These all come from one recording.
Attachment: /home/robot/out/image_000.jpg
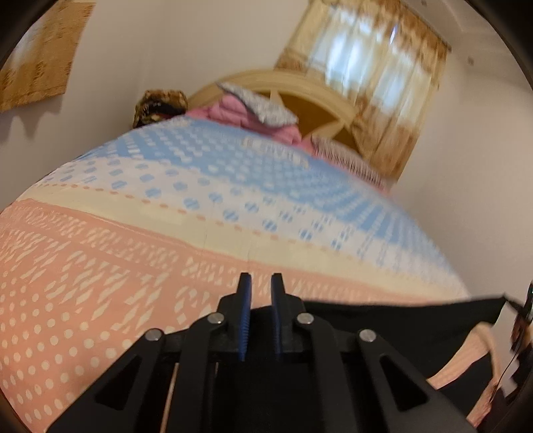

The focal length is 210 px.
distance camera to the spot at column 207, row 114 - 109cm
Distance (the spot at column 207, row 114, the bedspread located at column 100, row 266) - 119cm
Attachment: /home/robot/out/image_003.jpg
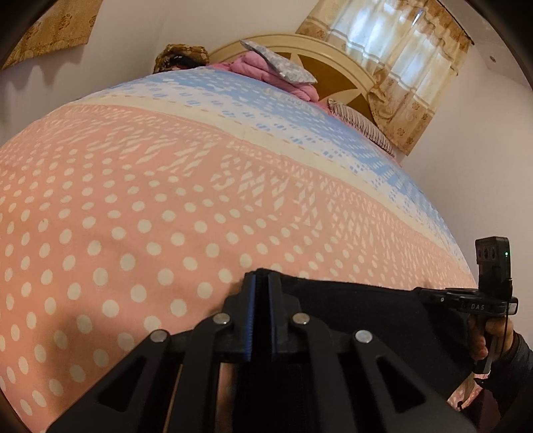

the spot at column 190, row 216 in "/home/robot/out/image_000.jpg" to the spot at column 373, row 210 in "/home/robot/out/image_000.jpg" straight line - 74cm
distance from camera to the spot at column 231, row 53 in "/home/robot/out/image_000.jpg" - 118cm
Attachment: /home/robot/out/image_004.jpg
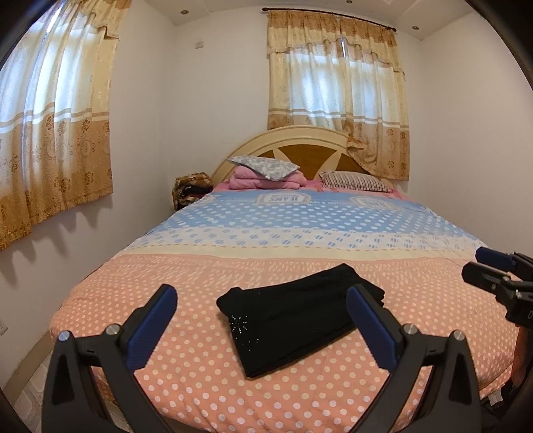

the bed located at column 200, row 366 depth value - 24cm
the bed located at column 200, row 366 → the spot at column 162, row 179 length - 200cm
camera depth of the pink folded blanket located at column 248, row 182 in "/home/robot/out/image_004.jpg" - 148cm
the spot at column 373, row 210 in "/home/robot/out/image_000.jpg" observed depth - 77cm
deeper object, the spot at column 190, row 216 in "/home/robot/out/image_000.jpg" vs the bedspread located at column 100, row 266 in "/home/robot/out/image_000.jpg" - the spot at column 190, row 216 in "/home/robot/out/image_000.jpg"
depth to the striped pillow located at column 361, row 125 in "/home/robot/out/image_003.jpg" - 127cm
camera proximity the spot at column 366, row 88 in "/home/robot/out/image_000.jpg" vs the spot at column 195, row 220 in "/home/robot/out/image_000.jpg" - the spot at column 195, row 220 in "/home/robot/out/image_000.jpg"
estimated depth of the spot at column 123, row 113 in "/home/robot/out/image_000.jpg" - 115cm
